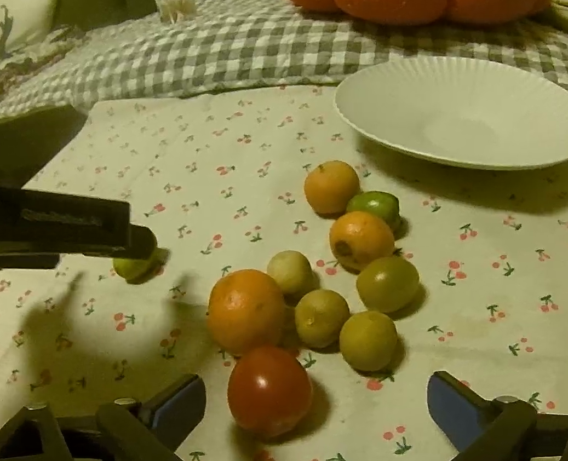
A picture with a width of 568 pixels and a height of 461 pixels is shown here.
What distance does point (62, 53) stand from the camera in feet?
2.734

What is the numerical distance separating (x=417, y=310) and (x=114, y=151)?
35.8 centimetres

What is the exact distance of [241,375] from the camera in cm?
15.6

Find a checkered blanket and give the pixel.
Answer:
(230,50)

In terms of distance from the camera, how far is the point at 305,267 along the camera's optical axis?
0.693 ft

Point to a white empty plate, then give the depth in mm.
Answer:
(463, 113), 336 mm

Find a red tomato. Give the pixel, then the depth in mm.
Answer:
[270,391], 148 mm

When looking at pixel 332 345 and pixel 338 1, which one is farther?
pixel 338 1

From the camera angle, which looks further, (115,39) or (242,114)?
(115,39)

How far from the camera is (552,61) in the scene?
13.78 inches

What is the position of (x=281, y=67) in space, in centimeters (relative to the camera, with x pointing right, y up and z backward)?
(-0.5, 18.2, -43.2)

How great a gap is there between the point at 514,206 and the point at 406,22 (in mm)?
254

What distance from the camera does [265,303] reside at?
17.9cm

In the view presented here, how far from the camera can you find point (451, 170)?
0.281 meters

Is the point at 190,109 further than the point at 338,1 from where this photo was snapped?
Yes

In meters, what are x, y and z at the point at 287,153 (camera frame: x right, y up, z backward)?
(0.002, 0.061, -0.323)

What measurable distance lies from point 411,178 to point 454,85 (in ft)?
0.479

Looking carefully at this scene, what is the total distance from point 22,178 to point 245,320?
0.768 m

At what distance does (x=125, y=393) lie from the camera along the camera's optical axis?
191 mm

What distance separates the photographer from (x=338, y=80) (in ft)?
1.341
